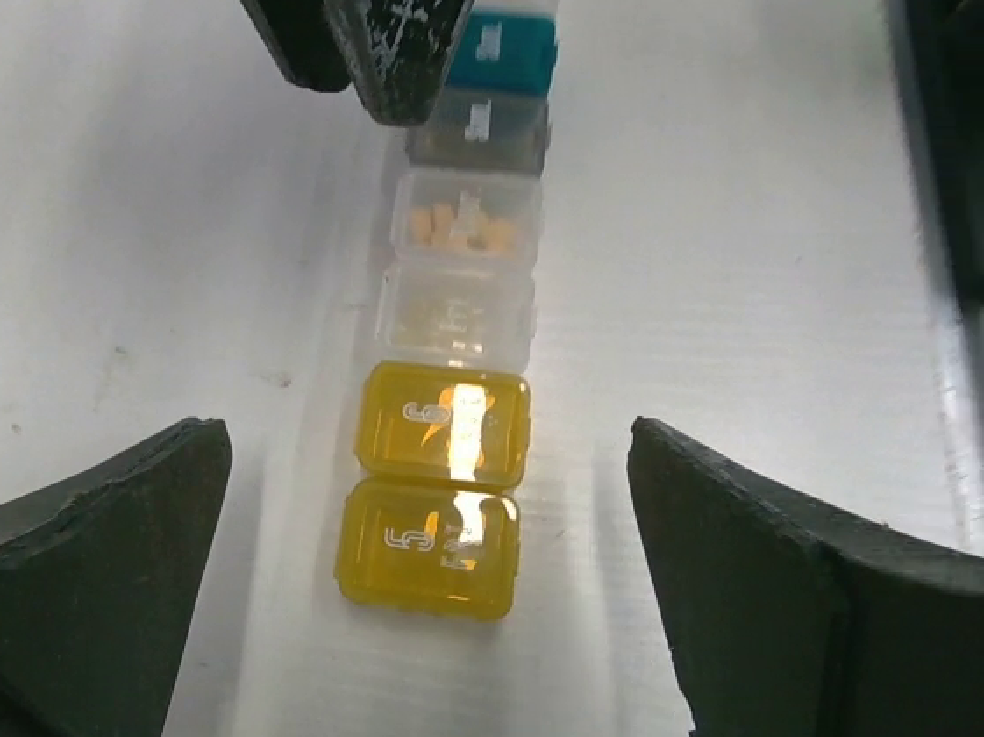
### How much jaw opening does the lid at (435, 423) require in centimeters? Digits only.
2.8

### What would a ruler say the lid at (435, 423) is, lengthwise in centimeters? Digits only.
4.1

